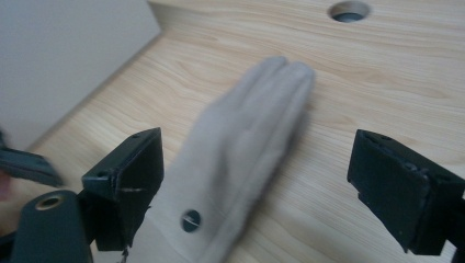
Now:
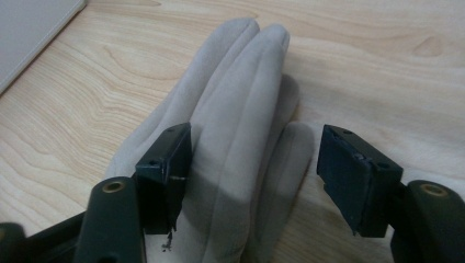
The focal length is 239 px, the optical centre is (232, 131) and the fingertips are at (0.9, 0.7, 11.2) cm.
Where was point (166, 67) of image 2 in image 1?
[222, 77]
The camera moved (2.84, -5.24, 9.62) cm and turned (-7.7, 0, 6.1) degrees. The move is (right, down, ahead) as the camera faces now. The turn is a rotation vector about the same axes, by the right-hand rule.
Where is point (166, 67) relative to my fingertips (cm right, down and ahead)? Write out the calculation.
Match in image 1: (222, 77)
Lens distortion: small
Without the rotation = (222, 77) rotated by (7.7, 0, -6.1) degrees = (214, 43)
Disparity in x = 214 - 166 = 48 px
Pixels from centre = 214 - 232 = -18 px
Depth = (focal length * move right - pixels from centre * move ahead) / disparity = (239 * 2.84 - (-18) * 9.62) / 48 = (678.76 - (-173.16)) / 48 = 851.92 / 48 = 17.7 cm
Right of the camera = (x - centre x) * depth / focal length = (166 - 232) * 17.7 / 239 = -4.9 cm
Down from the camera = (y - centre y) * depth / focal length = (67 - 131) * 17.7 / 239 = -4.7 cm
Offset = (right, down, depth) - fingertips = (-4.9, -4.7, 17.7) - (0.9, 0.7, 11.2) = (-5.8, -5.4, 6.5) cm
Between the fingers? no
